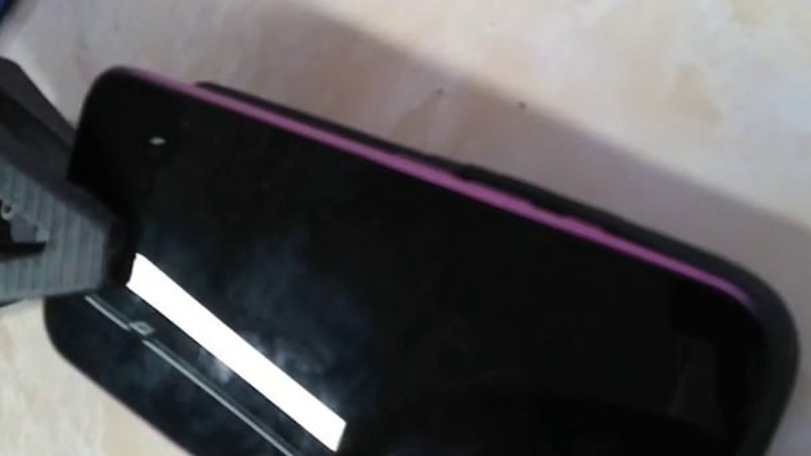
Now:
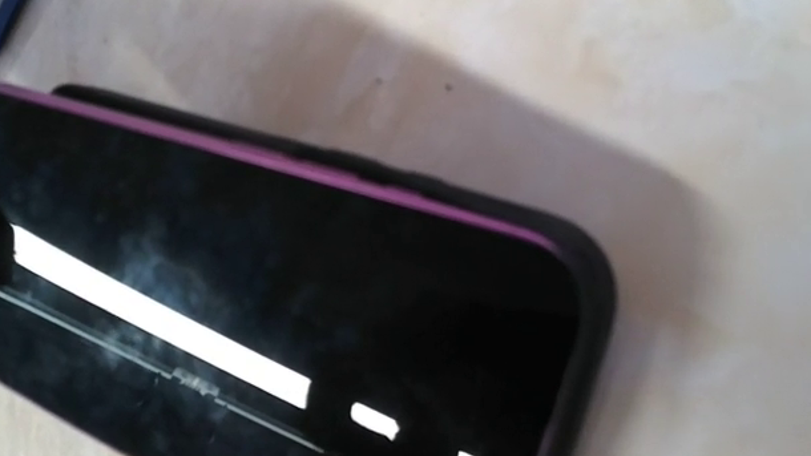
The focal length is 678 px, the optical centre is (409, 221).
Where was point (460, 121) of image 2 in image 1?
[535, 144]
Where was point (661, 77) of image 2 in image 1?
[766, 113]
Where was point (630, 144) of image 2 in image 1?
[730, 182]
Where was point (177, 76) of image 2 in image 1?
[199, 71]
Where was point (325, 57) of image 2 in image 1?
[375, 62]
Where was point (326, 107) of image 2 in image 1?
[375, 116]
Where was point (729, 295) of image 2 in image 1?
out of view
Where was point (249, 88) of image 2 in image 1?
[284, 90]
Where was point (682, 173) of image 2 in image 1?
[786, 217]
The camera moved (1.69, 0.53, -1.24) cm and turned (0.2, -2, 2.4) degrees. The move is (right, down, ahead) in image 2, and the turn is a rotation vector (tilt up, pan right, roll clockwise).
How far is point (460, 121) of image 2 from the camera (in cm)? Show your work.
Same point in image 1: (535, 144)
Lens distortion: small
With the camera's turn undone = (535, 144) rotated by (-0.2, 2, -2.4) degrees = (556, 140)
Disparity in x = 556 − 460 = 96 px
Pixels from centre = 556 − 409 = 147 px
Depth = (focal length × move right − pixels from centre × move ahead) ÷ disparity = (678 × 1.69 − 147 × (-1.24)) ÷ 96 = (1145.82 − (-182.28)) ÷ 96 = 1328.1 ÷ 96 = 13.8 cm
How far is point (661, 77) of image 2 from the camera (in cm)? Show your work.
Same point in image 1: (766, 113)
Lens distortion: too large to triangulate
Estimated depth ≈ 11.1 cm
